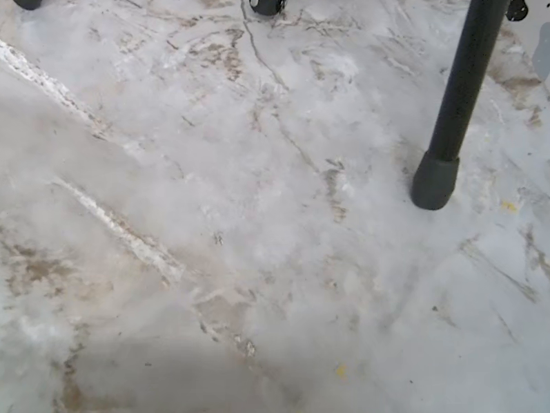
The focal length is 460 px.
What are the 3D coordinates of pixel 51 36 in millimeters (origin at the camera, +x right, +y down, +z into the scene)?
(-121, -85, 235)

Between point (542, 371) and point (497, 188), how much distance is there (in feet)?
0.307

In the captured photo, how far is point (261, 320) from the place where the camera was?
18.8cm

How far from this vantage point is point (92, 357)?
0.158 m

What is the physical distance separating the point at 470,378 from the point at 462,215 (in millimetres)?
80

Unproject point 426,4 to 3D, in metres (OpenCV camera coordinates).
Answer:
(0.105, -0.135, 0.363)

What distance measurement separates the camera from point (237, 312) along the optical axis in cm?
18.6

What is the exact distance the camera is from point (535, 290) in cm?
24.3

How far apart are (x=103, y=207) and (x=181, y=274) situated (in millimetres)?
44

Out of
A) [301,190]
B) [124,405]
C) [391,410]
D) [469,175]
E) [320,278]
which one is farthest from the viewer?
[469,175]

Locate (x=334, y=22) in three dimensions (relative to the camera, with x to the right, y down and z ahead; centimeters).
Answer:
(3.5, -11.2, 31.8)

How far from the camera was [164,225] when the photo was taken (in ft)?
0.644

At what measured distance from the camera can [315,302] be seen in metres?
0.201

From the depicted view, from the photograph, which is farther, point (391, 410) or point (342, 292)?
point (342, 292)

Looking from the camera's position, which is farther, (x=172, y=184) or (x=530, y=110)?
(x=530, y=110)

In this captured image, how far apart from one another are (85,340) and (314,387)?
0.088 m

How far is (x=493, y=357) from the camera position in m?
0.215

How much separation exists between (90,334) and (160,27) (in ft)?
0.575

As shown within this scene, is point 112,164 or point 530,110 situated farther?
point 530,110

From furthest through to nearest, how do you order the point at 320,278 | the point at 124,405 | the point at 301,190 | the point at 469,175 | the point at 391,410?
the point at 469,175 > the point at 301,190 > the point at 320,278 > the point at 391,410 > the point at 124,405

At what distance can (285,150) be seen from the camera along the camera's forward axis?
0.243 meters

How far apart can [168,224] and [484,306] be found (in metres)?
0.146

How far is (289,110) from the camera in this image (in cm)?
26.0
